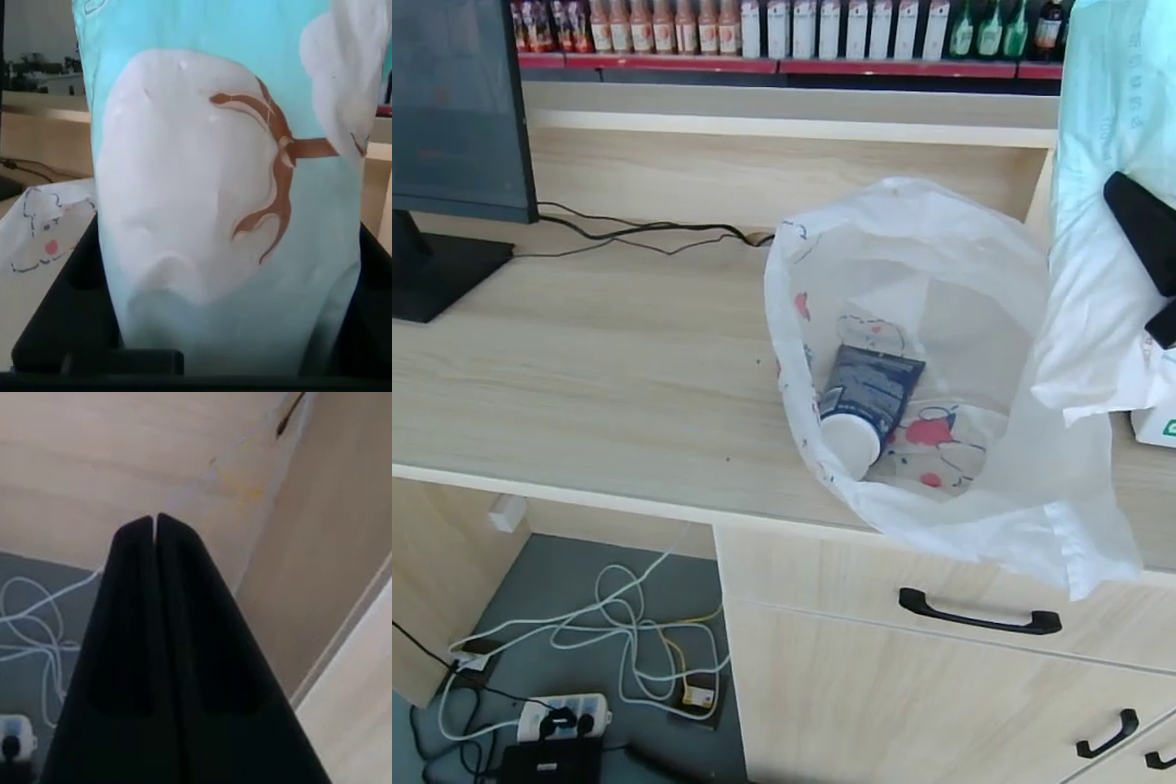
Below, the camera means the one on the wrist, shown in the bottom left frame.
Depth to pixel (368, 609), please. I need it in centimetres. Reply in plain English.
Somewhere near 58.8 centimeters.
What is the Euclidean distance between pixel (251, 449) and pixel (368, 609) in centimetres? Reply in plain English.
Approximately 52.0 centimeters.
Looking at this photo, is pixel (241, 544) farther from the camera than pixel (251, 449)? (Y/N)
Y
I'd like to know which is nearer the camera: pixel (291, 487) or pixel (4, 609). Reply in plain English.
Pixel (291, 487) is closer.
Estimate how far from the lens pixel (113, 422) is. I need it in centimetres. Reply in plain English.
101.8 centimeters, roughly.
